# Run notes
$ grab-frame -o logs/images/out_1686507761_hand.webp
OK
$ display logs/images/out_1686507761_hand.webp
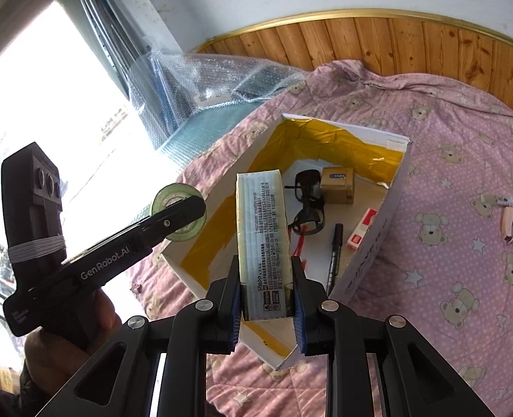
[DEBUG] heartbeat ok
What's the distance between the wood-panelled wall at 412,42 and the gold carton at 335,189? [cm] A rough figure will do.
45

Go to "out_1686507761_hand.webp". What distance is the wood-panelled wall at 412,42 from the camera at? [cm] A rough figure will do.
33

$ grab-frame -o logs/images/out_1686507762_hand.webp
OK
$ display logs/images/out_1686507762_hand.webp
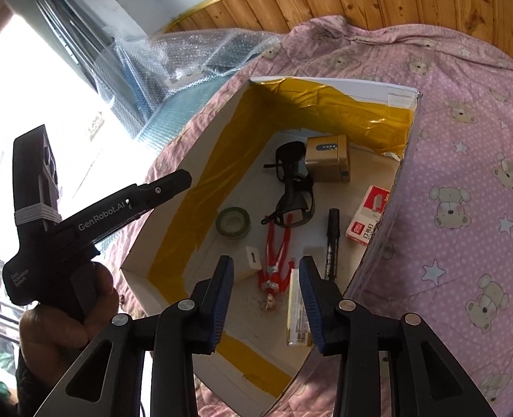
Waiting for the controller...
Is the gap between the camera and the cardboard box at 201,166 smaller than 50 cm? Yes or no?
yes

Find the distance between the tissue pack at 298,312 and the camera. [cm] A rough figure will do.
19

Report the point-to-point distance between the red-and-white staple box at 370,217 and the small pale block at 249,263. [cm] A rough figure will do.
15

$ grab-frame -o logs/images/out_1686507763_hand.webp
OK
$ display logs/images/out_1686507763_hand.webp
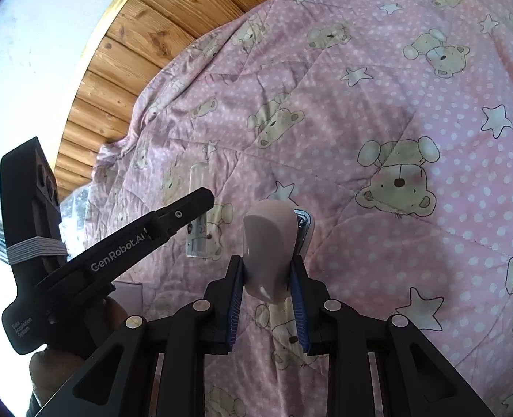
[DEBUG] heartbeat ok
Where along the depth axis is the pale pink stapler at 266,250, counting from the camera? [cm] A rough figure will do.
11

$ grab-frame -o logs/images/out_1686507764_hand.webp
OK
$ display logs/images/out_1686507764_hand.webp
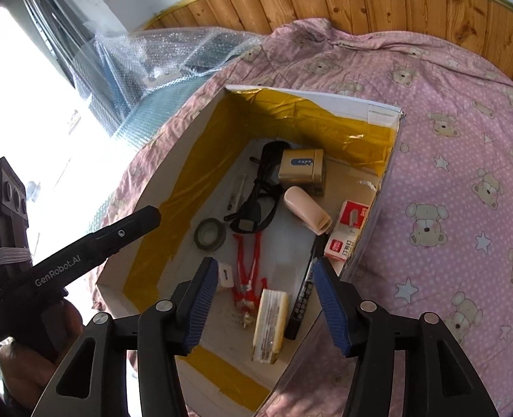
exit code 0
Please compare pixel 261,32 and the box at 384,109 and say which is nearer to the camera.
box at 384,109

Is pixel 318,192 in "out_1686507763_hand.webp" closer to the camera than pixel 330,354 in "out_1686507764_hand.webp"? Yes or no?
yes

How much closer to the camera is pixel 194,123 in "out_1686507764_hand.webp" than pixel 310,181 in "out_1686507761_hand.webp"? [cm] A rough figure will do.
13

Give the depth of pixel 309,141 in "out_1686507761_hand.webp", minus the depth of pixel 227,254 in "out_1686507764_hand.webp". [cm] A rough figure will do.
9

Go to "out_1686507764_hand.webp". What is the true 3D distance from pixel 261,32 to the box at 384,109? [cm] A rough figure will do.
55

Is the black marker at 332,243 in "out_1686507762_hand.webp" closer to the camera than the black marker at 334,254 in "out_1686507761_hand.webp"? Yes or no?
yes

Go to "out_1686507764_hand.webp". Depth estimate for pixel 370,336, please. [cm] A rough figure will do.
6

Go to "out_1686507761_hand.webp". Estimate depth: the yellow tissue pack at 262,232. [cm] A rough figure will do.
11

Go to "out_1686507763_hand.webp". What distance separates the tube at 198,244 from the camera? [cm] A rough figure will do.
17

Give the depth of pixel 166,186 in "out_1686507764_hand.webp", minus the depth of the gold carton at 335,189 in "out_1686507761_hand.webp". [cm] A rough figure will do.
-7

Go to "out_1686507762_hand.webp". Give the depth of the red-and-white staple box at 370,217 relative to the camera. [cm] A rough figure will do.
23

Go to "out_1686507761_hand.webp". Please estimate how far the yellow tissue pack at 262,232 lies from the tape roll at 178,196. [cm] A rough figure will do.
10

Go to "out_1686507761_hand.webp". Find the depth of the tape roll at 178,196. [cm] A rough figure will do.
18

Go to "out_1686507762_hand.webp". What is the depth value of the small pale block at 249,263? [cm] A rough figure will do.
26

